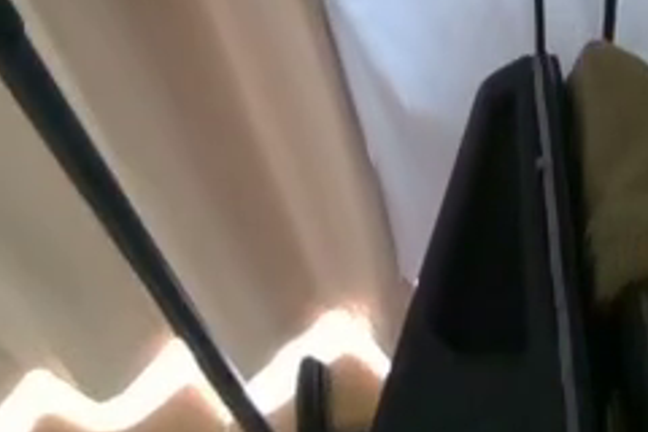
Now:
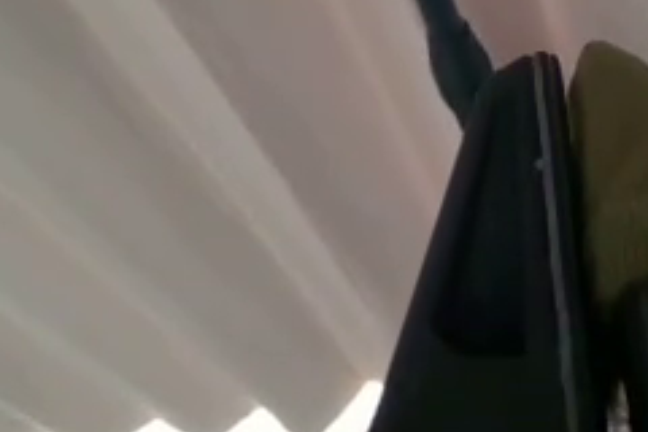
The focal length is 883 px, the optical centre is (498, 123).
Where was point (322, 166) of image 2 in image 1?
out of view
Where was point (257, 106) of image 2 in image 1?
out of view
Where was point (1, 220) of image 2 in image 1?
out of view
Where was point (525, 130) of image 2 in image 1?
on the gripper
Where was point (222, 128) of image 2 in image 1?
out of view
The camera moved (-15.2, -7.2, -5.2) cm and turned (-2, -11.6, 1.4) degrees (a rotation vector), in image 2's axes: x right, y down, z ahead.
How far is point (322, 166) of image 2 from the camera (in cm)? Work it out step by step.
In image 1: out of view, so can't triangulate
Depth ~ 80.2 cm
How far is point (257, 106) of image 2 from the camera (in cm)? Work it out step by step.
In image 1: out of view, so can't triangulate
Depth ~ 74.6 cm
